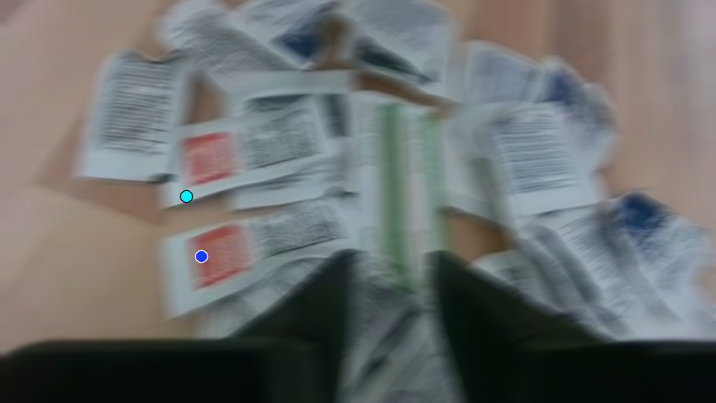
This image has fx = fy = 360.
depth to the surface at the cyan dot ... 12 cm
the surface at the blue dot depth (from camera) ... 11 cm
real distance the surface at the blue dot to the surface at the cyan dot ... 2 cm
